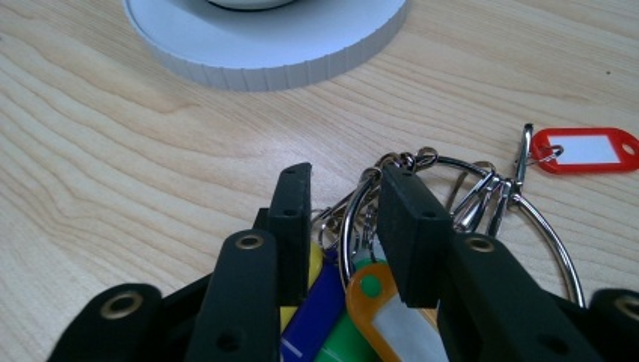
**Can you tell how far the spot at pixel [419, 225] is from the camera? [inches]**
around 2.7 inches

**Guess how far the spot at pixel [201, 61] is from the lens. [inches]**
around 6.2 inches

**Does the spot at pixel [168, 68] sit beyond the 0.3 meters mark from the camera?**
no

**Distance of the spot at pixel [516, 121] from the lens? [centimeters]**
around 15.1 centimeters

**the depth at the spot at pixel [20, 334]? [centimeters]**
around 11.9 centimeters

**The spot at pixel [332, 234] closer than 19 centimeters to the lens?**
yes

